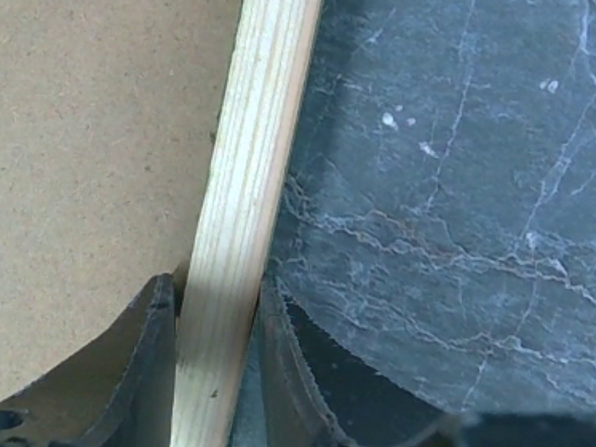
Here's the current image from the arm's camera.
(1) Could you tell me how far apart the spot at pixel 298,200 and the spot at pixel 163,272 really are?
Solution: About 0.03 meters
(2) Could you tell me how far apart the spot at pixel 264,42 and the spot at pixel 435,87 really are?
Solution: About 0.04 meters
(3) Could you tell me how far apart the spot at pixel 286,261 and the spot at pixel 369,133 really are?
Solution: About 0.03 meters
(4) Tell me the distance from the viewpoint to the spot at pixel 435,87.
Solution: About 0.16 meters
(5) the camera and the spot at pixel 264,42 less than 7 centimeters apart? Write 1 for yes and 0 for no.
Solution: 0
